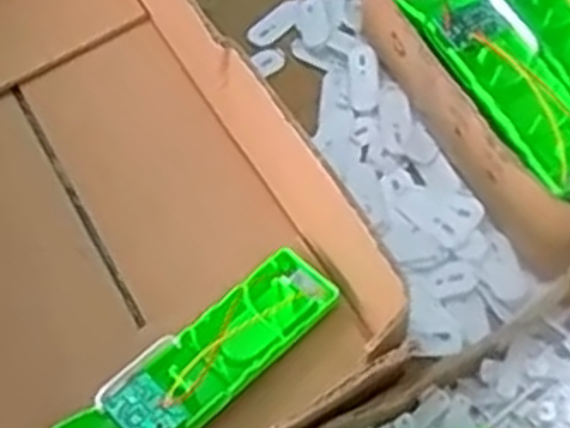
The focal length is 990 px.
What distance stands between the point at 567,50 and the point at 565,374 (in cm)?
17.0

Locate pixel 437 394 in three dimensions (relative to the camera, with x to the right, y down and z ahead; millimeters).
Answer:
(73, 86, 481)

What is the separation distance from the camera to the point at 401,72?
1.888 ft

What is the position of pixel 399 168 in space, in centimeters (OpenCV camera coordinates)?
(6.8, -2.7, 58.3)

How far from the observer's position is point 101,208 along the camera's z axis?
32.22 inches

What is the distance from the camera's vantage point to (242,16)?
671 mm

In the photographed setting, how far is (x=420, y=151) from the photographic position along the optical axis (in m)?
0.59

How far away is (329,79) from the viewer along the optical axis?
626 mm

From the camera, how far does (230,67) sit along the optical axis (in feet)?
1.84

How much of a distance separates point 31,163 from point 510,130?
0.33 m

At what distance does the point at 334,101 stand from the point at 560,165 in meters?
0.17

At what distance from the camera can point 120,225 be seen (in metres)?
0.82

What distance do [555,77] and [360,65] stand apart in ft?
0.46

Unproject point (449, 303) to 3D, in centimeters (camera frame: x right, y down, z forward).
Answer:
(8.7, 4.7, 53.0)

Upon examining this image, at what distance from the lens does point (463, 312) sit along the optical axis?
0.53 metres

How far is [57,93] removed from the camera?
774mm

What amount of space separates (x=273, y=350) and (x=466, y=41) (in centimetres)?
19.4

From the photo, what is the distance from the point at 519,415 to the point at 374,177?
0.554 ft
